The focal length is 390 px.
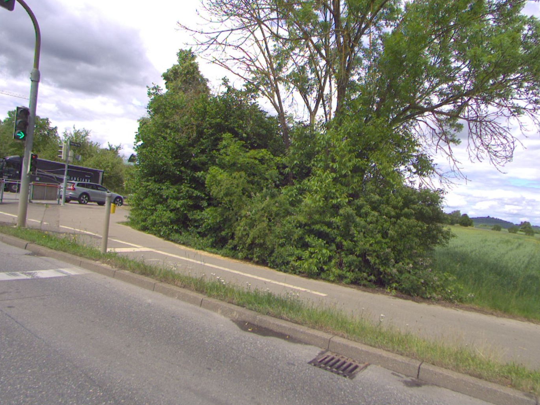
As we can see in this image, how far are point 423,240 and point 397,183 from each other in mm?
1815

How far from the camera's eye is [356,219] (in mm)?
10547

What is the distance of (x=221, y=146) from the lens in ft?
44.4

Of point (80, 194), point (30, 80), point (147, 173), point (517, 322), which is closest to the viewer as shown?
point (517, 322)

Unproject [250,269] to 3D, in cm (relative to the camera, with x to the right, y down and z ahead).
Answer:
(-53, 174, 1058)

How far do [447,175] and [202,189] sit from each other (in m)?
11.1

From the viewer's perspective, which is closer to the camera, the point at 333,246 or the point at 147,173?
the point at 333,246

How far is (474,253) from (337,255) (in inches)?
627

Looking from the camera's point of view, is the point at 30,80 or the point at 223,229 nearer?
the point at 30,80

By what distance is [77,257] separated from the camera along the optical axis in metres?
7.51

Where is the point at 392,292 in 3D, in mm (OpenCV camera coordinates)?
(3010, 2128, 9397)

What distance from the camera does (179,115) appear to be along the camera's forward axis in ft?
53.5

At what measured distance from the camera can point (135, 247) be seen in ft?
36.4

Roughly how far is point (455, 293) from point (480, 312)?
0.88m

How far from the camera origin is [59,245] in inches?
318

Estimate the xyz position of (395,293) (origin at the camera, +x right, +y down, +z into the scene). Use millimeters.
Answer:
(3094, 2154, 9448)

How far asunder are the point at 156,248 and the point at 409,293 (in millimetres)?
7223

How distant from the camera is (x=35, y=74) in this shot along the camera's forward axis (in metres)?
10.5

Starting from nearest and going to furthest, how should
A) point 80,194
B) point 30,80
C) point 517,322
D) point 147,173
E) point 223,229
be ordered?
point 517,322
point 30,80
point 223,229
point 147,173
point 80,194

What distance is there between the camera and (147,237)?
13757mm

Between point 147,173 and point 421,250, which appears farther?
point 147,173

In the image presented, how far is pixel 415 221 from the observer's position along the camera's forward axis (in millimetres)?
9979

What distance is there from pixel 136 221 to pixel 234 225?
6333 millimetres
